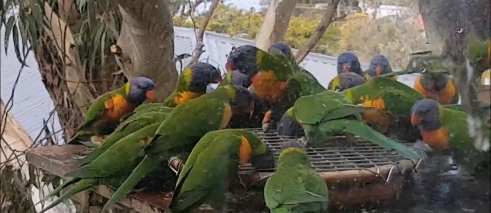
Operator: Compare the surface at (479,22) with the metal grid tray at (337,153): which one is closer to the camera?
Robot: It's the surface at (479,22).
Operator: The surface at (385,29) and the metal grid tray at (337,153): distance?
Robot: Roughly 24.4 cm in a straight line.
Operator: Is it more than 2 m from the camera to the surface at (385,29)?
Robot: no
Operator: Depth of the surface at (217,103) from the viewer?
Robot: 159.1 cm.
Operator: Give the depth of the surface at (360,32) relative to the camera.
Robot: About 162.3 cm from the camera.
